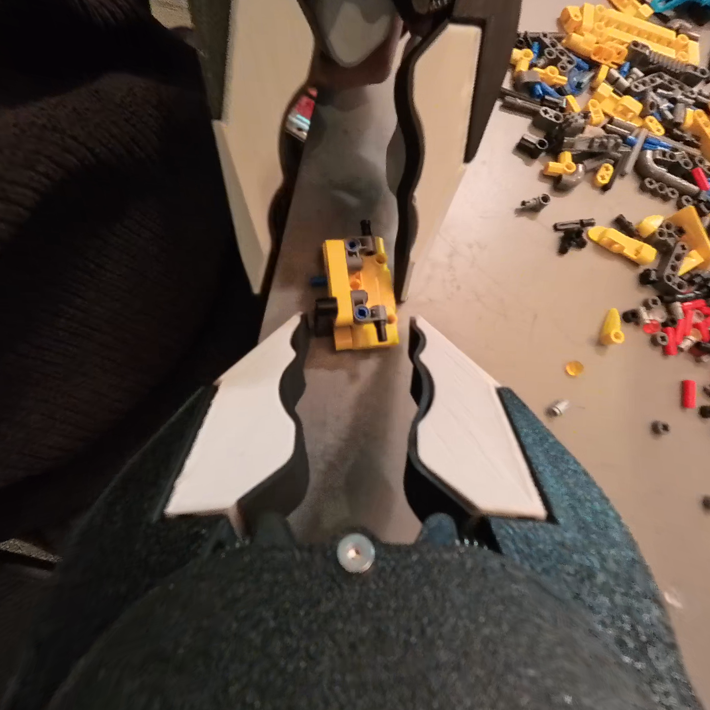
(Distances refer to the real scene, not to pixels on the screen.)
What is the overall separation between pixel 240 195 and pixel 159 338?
10.3cm

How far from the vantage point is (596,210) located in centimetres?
19.2

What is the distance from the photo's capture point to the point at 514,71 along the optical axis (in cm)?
19.7

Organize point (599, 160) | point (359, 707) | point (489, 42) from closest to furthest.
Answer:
1. point (359, 707)
2. point (489, 42)
3. point (599, 160)

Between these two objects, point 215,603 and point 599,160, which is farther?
point 599,160

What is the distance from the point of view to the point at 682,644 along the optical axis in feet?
0.504

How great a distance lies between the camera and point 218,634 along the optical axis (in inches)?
1.76

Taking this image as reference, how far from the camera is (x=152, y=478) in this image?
0.227 ft

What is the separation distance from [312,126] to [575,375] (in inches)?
7.90

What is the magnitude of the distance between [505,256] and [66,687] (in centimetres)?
20.9

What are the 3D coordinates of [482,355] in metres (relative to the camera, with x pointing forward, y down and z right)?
(0.168, 0.000, 0.068)

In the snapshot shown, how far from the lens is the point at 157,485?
6.8cm

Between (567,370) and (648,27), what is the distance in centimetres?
25.6

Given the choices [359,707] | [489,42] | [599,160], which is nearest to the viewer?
[359,707]

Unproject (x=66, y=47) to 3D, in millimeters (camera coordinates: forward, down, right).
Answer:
(137, -132, -123)

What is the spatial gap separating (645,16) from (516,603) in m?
0.370

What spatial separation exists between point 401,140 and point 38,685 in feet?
0.601

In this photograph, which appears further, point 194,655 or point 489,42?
point 489,42

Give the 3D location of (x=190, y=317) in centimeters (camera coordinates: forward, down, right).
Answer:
(18.9, -2.3, -9.6)

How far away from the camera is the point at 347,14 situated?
113mm

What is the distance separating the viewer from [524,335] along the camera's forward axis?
173 millimetres

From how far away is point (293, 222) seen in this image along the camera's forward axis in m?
0.168

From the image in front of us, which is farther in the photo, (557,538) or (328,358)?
(328,358)
